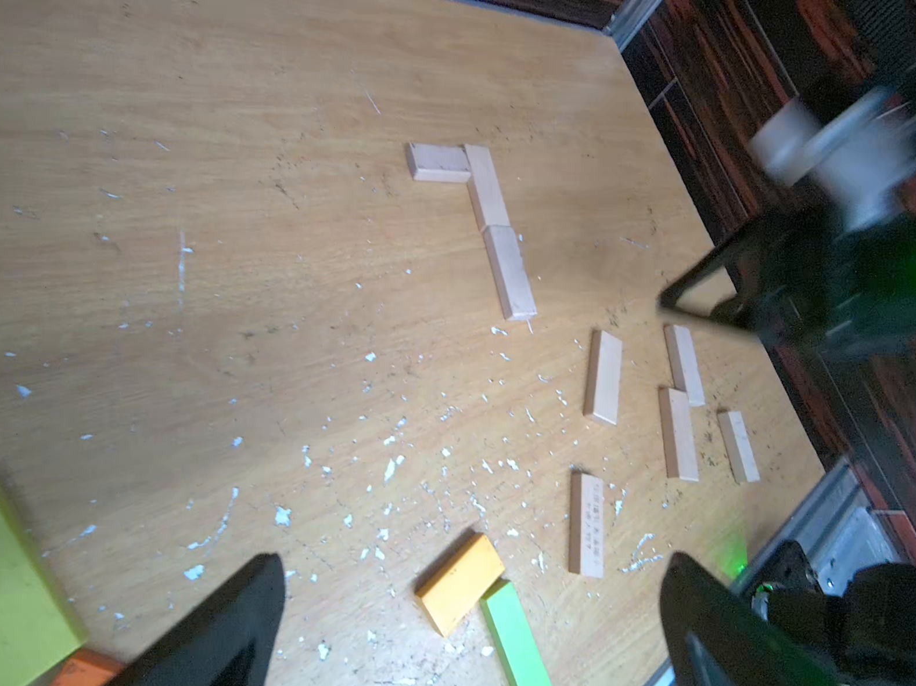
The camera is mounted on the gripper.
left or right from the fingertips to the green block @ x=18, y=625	Left.
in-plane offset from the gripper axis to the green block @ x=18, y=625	20.6 centimeters left, 9.8 centimeters down.
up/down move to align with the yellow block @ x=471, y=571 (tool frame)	16.4 centimeters down.
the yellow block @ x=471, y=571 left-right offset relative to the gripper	0.6 centimeters right.
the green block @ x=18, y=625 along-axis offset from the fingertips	4.6 centimeters.
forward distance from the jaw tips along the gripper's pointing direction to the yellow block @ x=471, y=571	11.7 centimeters.
